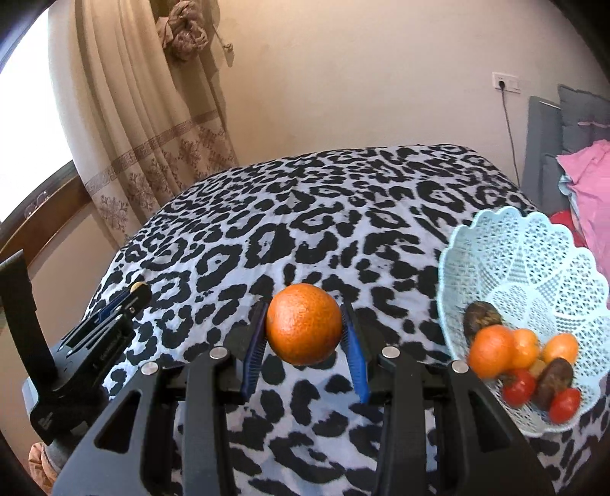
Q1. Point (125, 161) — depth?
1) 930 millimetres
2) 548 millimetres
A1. 2) 548 millimetres

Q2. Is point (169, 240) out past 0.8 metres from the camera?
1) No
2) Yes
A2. 1) No

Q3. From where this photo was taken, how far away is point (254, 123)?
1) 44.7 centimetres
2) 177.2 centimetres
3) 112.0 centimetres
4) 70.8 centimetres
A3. 3) 112.0 centimetres

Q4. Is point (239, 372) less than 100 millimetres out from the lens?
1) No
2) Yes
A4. 2) Yes

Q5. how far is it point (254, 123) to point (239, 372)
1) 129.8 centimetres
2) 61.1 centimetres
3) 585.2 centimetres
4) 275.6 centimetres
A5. 1) 129.8 centimetres

